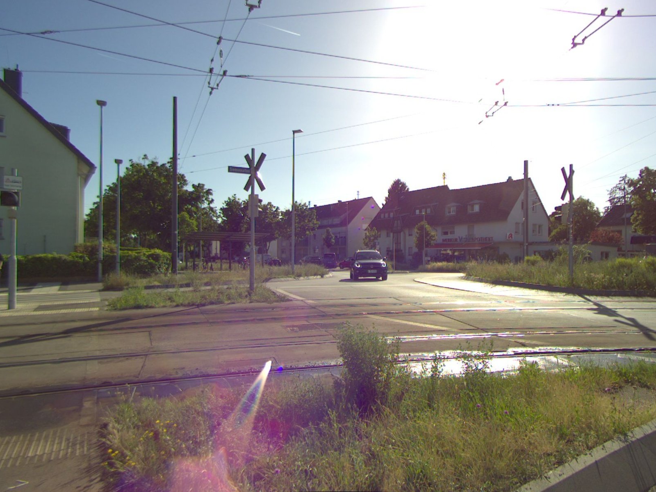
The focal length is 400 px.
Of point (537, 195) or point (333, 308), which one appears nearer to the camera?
point (333, 308)

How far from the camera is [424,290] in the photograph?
45.7 feet

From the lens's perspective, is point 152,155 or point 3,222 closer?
point 3,222

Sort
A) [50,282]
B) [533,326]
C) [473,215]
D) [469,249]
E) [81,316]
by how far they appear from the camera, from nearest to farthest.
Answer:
[533,326], [81,316], [50,282], [473,215], [469,249]

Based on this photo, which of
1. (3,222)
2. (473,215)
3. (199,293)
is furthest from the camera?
(473,215)

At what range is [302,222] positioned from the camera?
68870 millimetres

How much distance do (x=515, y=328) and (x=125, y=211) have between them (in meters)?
46.4

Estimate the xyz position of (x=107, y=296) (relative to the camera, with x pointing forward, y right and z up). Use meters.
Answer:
(12.59, -6.72, -1.49)

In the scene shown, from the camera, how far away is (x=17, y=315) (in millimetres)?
9157

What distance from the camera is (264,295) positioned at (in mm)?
12236

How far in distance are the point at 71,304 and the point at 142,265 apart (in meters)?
12.3

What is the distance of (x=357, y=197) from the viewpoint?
257 ft

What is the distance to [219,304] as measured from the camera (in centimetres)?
1097

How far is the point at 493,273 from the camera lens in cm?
1748

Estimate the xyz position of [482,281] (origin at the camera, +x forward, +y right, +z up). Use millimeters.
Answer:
(16489, 6422, -1424)

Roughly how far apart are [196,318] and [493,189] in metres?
50.2

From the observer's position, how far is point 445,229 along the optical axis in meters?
54.5

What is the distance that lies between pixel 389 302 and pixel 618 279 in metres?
9.46

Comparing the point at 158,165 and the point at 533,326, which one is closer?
the point at 533,326

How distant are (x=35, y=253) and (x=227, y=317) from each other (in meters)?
15.8

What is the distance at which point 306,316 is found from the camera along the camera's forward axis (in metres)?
8.97

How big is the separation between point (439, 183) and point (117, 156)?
51.6 m

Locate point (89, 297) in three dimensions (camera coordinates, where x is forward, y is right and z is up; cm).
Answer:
(1265, -727, -151)
